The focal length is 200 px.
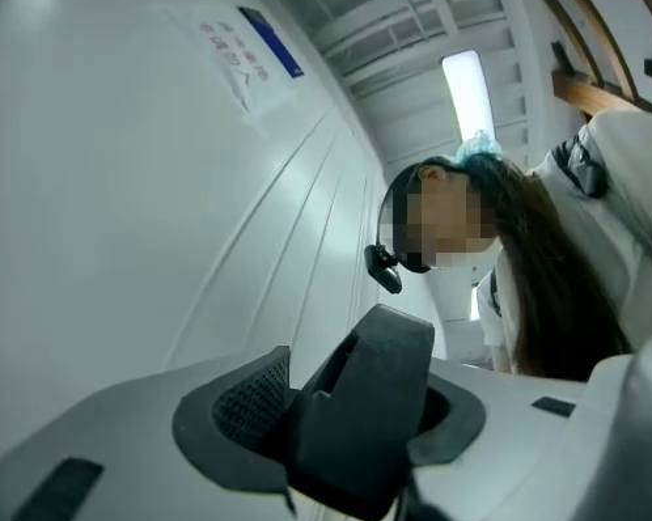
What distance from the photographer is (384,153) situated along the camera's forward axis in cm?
130.4

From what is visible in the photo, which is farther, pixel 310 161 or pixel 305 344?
pixel 310 161

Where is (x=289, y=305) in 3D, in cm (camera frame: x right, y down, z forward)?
(-5.4, 6.9, 29.3)

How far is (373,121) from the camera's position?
1.123 meters

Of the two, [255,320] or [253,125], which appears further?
[253,125]

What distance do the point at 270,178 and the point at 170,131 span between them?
0.163m

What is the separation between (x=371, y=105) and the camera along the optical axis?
103.7cm

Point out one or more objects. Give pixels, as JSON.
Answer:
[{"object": "nozzle", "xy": [371, 376]}]

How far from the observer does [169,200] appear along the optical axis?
17.1 cm

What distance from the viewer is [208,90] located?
0.694 feet

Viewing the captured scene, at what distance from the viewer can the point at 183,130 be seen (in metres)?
0.184

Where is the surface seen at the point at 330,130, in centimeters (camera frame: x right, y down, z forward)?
(1.4, -41.8, 55.8)

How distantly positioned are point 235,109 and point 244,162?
0.104 metres

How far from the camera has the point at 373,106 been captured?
3.416 feet

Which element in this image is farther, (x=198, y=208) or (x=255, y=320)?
(x=255, y=320)

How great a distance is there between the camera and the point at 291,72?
0.417m

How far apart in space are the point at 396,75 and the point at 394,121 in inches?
11.77

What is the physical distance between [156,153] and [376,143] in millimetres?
1343
